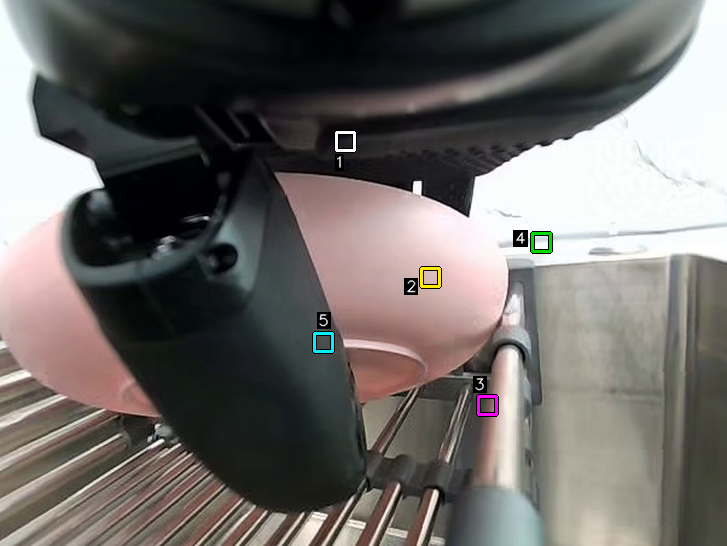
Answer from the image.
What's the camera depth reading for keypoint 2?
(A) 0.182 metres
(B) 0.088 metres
B
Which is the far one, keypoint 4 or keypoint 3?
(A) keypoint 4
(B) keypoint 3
A
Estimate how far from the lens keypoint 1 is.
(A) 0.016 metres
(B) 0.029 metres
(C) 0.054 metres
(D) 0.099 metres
C
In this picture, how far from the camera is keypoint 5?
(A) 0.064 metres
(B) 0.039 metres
A
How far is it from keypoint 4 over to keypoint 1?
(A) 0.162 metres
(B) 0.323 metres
B
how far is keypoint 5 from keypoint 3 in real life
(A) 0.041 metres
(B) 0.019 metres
A
